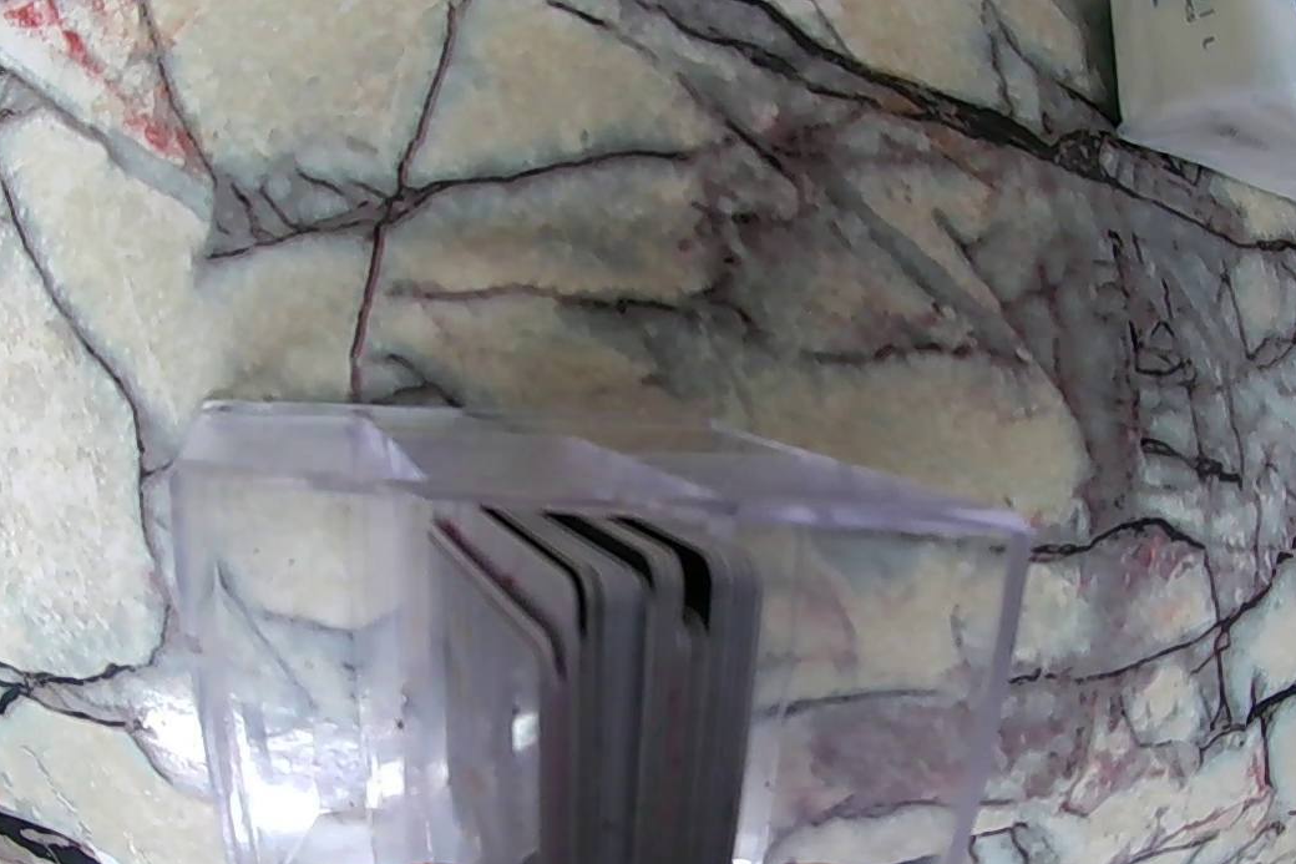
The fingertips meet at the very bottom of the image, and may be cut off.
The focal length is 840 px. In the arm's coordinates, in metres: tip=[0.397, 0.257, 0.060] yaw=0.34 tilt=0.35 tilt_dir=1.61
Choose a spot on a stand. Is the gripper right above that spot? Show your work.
Stand: at (288, 627)
Where the gripper would land: (655, 839)
Offset right in the image ≈ -0.061 m
Offset up in the image ≈ 0.006 m
Image right, in the arm's axes = (cos(yaw), sin(yaw)) = (cos(0.34), sin(0.34)) = (0.943, 0.333)
Image up, in the arm's axes = (-sin(yaw), cos(yaw)) = (-0.333, 0.943)
Move = offset right × image right + offset up × image up = -0.061 × (0.943, 0.333) + 0.006 × (-0.333, 0.943) = (-0.060, -0.015) m
New position = tip + move = (0.397, 0.257) + (-0.060, -0.015) = (0.337, 0.242) m
Distance to move = √((-0.060)² + (-0.015)²) = 0.062 m
Lined up (within 0.02 m)? 0.062 ≥ 0.02, so no
